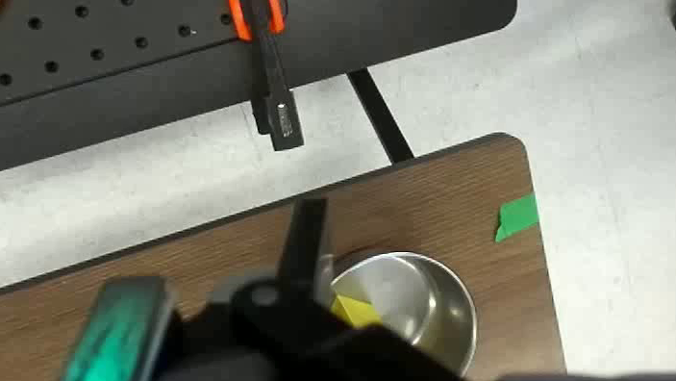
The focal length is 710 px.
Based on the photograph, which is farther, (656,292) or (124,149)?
(656,292)

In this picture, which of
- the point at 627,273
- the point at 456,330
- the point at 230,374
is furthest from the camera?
the point at 627,273

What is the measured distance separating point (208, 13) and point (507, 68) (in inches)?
34.00

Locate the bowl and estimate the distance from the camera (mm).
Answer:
[451, 319], 506 mm

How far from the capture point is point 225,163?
3.773 ft

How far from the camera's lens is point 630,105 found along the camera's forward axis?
4.129 feet

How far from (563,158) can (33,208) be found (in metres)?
0.885

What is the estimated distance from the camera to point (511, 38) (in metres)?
1.184

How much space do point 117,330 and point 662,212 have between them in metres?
1.397

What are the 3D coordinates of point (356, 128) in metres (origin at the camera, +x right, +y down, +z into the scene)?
(0.031, -0.104, 1.177)

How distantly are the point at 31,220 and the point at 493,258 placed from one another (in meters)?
0.833

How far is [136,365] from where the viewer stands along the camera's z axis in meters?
0.101

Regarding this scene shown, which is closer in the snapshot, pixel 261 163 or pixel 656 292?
pixel 261 163

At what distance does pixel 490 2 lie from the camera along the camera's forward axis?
461 mm

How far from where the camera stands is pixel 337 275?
48.3 cm

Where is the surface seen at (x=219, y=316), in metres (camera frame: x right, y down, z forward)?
(-0.019, 0.020, 0.119)

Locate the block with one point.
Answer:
(357,311)

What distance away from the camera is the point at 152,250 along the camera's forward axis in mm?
468

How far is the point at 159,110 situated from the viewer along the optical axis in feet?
1.452
